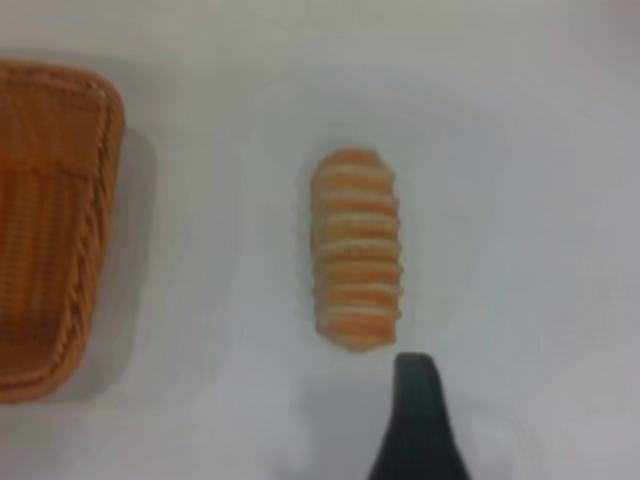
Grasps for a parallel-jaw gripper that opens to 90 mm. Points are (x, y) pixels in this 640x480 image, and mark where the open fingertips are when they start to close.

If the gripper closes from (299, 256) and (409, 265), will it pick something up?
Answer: Yes

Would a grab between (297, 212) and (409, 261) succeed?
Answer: Yes

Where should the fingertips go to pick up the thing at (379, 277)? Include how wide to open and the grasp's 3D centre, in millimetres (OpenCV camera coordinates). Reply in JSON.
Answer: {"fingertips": [[296, 249], [410, 249]], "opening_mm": 83, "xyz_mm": [28, 4, 437]}

